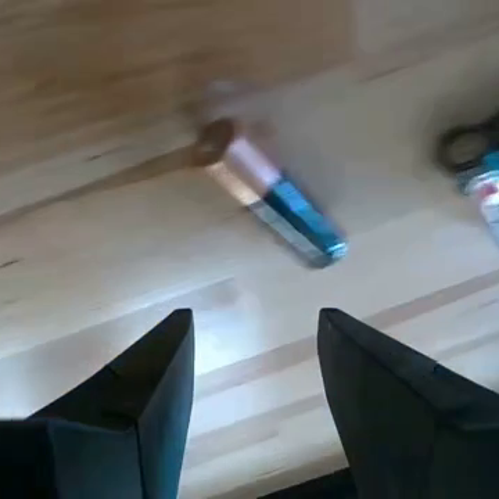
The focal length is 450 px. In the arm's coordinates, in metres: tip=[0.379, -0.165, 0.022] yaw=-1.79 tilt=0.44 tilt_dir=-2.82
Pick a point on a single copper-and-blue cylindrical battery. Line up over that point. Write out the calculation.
Single copper-and-blue cylindrical battery: pixel (276, 215)
Where the gripper would land: (234, 248)
Error right in the picture ≈ 0.008 m
Error up in the picture ≈ 0.017 m
Picture right, in the arm's axes = (cos(yaw), sin(yaw)) = (cos(-1.79), sin(-1.79)) = (-0.217, -0.976)
Picture up, in the arm's axes = (-sin(yaw), cos(yaw)) = (0.976, -0.217)
Move = error right × picture right + error up × picture up = 0.008 × (-0.217, -0.976) + 0.017 × (0.976, -0.217) = (0.015, -0.011) m
Goal = tip + move = (0.379, -0.165) + (0.015, -0.011) = (0.394, -0.176) m
Distance to move = √(0.015² + (-0.011)²) = 0.019 m
Lined up already (within 0.02 m)? 0.019 < 0.02, so yes
